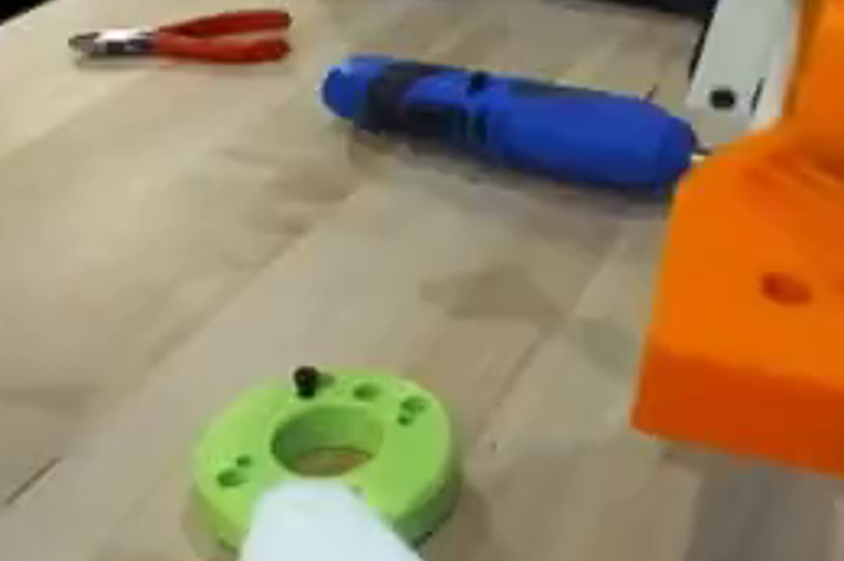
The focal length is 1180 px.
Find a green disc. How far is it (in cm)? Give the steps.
Position in the image: (339, 423)
Opposite edges: (195, 465), (454, 452)
Size in the image = √((454 - 195)² + (465 - 452)²) = 259 px
True size ≈ 8.6 cm
Distance = focal length × true size / size in the image = 1180 × 8.6 / 259 = 39.2 cm
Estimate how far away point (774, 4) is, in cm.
29.4
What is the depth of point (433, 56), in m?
0.735
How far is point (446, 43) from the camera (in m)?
0.751
